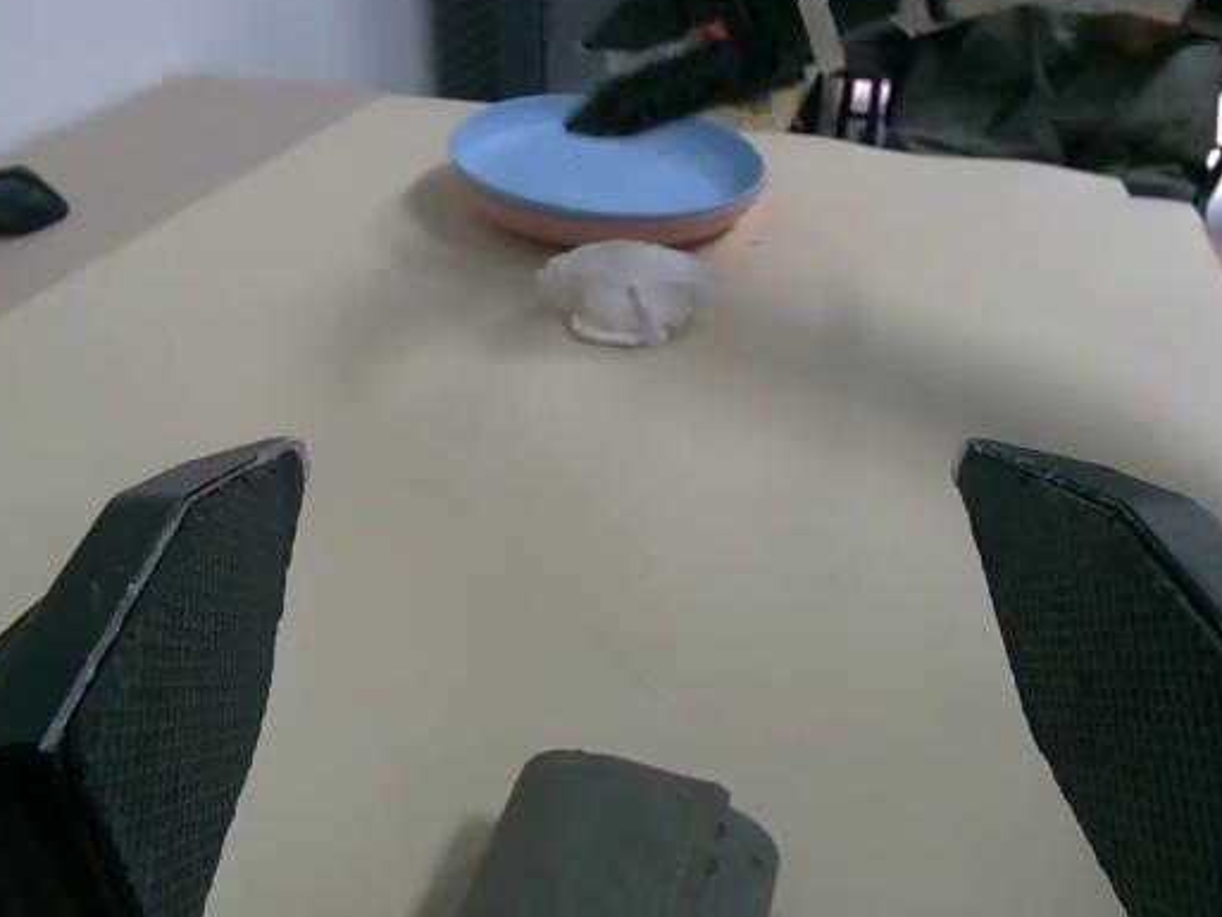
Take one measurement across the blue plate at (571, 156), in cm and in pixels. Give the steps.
Physical size ≈ 19.0 cm
Opposite edges: (451, 141), (763, 180)
Size in pixels = √((763 − 451)² + (180 − 141)²) = 314 px
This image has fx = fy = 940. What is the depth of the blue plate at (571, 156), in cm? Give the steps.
Depth = focal length × physical size ÷ size in pixels = 940 × 19.0 ÷ 314 = 56.9 cm
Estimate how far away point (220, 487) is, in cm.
8.1
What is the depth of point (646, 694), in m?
0.267
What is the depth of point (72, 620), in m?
0.064
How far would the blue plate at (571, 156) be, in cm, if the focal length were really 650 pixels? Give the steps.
Depth = focal length × physical size ÷ size in pixels = 650 × 19.0 ÷ 314 = 39.3 cm
